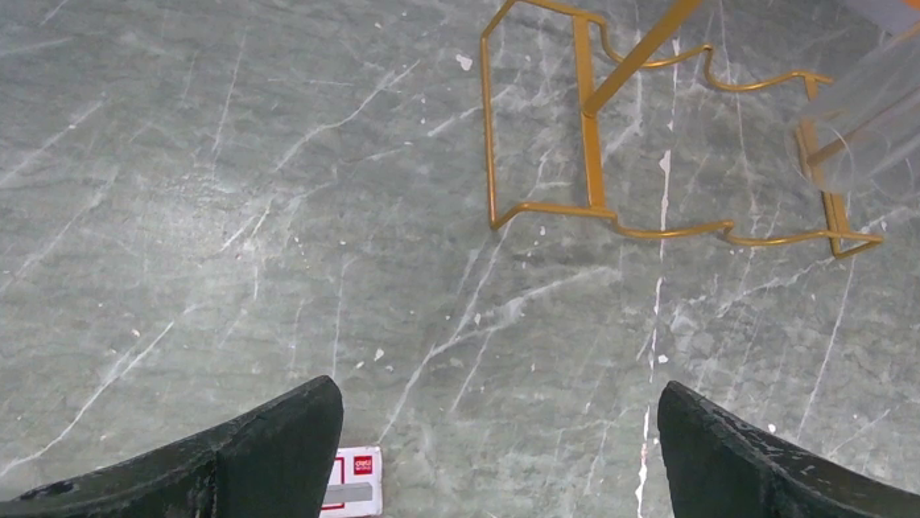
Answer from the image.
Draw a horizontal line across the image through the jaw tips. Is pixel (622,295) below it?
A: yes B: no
B
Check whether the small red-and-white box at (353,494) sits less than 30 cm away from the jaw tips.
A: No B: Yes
B
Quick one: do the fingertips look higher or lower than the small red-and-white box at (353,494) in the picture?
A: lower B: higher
B
